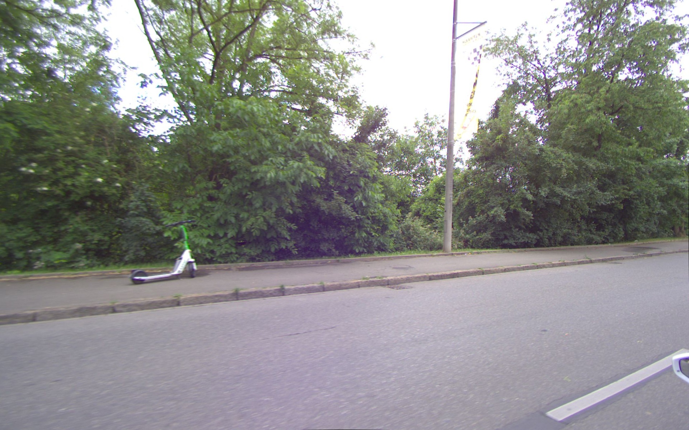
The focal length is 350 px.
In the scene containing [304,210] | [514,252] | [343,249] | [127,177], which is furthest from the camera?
[514,252]

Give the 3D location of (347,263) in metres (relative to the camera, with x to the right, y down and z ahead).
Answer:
(0.00, 1.19, 9.52)

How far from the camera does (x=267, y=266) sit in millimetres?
8653

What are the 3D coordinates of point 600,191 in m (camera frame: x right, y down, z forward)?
(13.84, -1.36, 19.31)

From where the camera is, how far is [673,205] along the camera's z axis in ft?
88.3

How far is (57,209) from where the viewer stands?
27.7 ft

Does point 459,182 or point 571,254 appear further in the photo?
point 459,182

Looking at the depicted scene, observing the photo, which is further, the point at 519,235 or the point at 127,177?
the point at 519,235

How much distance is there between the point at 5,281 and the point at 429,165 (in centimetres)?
2398

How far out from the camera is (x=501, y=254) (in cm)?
1259

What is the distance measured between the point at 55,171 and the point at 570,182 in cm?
1722

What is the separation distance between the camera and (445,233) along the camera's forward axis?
13026mm

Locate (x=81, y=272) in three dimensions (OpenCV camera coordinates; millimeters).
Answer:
(-5453, 1093, 7246)

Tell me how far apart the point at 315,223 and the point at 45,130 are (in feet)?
23.0

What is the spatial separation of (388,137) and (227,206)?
5.90 metres

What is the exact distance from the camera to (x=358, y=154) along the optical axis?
10.8 m

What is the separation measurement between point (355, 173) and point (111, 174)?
7348 mm

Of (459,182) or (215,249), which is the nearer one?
(215,249)

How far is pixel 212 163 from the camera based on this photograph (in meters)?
11.6

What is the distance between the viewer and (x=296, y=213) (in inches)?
408

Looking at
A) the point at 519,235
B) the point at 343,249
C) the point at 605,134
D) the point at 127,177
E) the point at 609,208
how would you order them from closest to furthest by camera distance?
the point at 127,177 < the point at 343,249 < the point at 519,235 < the point at 605,134 < the point at 609,208

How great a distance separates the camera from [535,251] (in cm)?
1354

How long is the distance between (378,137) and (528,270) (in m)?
6.19
